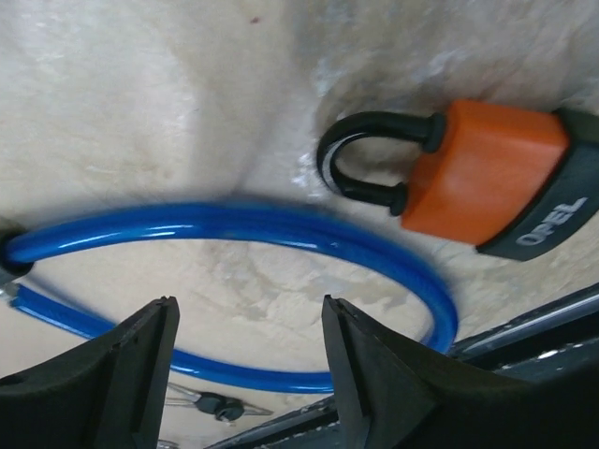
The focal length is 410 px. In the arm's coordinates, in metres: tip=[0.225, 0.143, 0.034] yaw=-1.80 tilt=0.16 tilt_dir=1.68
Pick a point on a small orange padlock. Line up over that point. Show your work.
Small orange padlock: pixel (519, 172)
Where the gripper would land: (261, 242)
Error right in the picture ≈ 0.067 m
Error up in the picture ≈ 0.063 m
Picture right, in the arm's axes = (cos(yaw), sin(yaw)) = (cos(-1.80), sin(-1.80)) = (-0.227, -0.974)
Picture up, in the arm's axes = (-sin(yaw), cos(yaw)) = (0.974, -0.227)
Move = error right × picture right + error up × picture up = 0.067 × (-0.227, -0.974) + 0.063 × (0.974, -0.227) = (0.046, -0.080) m
New position = tip + move = (0.225, 0.143) + (0.046, -0.080) = (0.271, 0.063) m
Distance to move = √(0.046² + (-0.080)²) = 0.092 m
Lined up before moving (within 0.02 m)? 0.092 ≥ 0.02, so no
